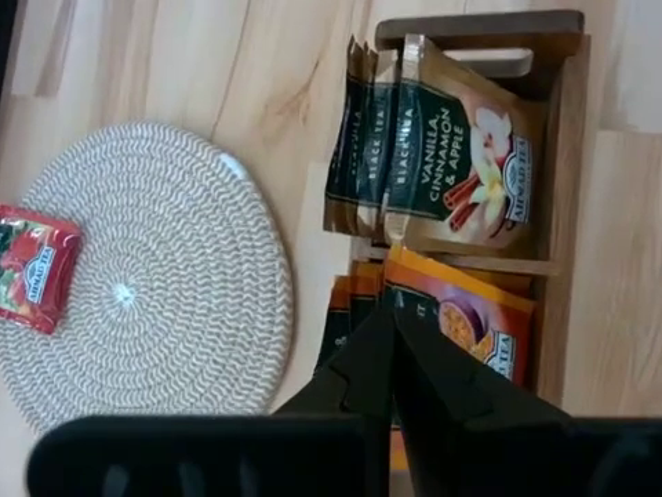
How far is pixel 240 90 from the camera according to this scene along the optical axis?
0.812ft

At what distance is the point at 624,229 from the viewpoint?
0.182 meters

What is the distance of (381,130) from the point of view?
148 millimetres

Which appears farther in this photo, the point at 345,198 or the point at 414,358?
the point at 345,198

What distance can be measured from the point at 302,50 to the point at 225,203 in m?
0.090

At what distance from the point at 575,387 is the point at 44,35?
0.368 meters

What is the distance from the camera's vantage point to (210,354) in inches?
9.16

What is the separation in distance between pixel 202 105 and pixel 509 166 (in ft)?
0.570

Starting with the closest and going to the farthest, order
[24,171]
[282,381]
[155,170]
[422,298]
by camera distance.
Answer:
[422,298] < [282,381] < [155,170] < [24,171]

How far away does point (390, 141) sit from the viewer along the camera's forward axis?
0.484 feet

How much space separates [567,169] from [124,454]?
15.4cm

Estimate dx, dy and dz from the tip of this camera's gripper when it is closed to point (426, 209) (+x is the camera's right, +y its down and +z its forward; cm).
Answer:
(1.6, -3.3, 3.6)

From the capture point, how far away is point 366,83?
0.501 feet

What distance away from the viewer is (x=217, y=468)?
0.036m

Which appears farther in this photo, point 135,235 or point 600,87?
point 135,235

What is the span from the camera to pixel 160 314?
0.799 ft

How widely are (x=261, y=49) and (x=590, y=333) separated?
0.216 metres

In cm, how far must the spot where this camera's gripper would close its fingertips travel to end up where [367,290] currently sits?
4.2

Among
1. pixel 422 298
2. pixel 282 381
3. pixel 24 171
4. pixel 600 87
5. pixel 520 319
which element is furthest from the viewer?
pixel 24 171

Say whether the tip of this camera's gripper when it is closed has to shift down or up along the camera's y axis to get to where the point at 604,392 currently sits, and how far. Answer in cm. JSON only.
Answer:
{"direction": "down", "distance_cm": 4.0}

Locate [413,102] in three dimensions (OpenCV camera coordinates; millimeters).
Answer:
(26, -46, 142)

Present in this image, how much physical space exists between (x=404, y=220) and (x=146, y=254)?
0.165 m

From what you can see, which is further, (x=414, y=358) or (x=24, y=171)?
(x=24, y=171)

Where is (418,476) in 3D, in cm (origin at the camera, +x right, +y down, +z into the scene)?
(1.6, 4.2, 8.1)

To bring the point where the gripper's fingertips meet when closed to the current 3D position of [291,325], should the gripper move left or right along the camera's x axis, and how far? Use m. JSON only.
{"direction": "left", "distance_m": 0.035}

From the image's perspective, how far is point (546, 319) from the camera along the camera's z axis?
0.477 feet

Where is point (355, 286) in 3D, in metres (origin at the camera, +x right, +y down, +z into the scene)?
(0.008, 0.013, 0.152)
